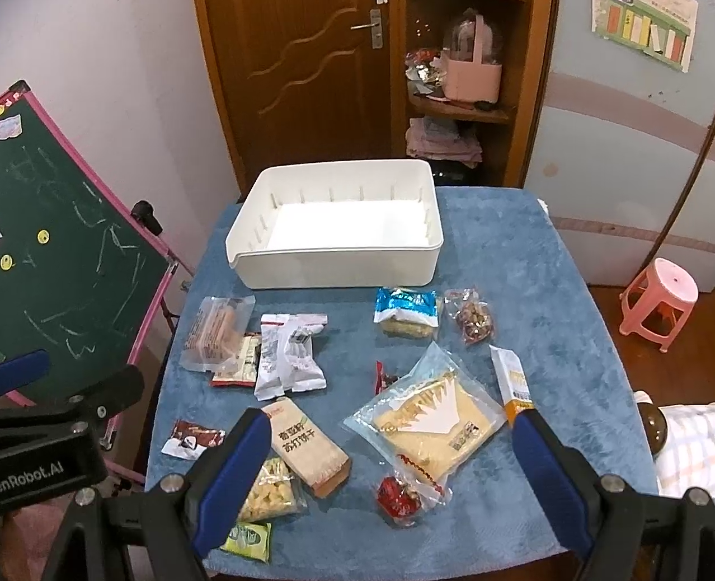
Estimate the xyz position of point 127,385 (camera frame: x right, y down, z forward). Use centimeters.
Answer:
(-10.8, 4.1, 12.8)

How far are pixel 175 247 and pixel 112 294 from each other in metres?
0.70

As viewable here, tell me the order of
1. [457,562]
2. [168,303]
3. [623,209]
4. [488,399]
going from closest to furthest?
[457,562] → [488,399] → [623,209] → [168,303]

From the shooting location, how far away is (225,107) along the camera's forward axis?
1.46 m

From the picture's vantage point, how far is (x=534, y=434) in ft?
0.30

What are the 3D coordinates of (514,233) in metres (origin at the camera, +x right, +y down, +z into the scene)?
(0.281, -0.108, 0.569)

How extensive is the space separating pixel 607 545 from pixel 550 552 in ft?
1.11

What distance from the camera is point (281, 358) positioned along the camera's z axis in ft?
1.29

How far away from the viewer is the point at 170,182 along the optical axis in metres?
1.19

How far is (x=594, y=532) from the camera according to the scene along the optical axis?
5.1cm

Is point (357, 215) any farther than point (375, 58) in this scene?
No

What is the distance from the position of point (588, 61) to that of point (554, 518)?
1082 mm

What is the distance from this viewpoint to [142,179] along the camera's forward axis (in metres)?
1.02

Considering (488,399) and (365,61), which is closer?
(488,399)

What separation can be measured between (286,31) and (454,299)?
4.744ft

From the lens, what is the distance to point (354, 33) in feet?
3.87

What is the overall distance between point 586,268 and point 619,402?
113.3cm

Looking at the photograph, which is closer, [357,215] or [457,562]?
[457,562]

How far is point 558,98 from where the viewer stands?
29.52 inches

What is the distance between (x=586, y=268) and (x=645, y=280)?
313 millimetres

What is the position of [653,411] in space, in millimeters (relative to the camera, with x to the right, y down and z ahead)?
(525, 207, 412)

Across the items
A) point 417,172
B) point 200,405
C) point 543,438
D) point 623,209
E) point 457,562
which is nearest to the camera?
point 543,438

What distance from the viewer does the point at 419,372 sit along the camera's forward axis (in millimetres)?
392
